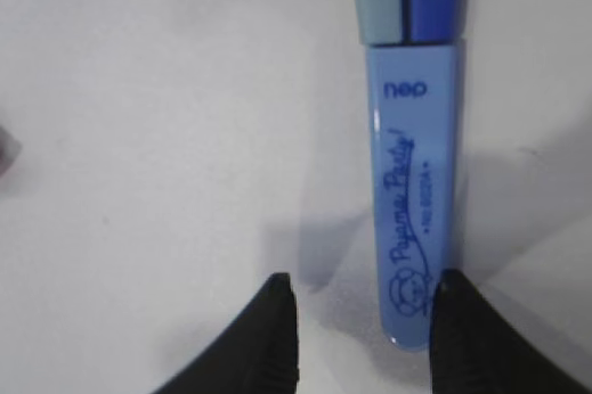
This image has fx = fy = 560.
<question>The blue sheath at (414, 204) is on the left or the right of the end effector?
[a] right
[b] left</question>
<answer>a</answer>
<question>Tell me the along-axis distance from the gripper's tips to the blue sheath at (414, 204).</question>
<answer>6 mm</answer>
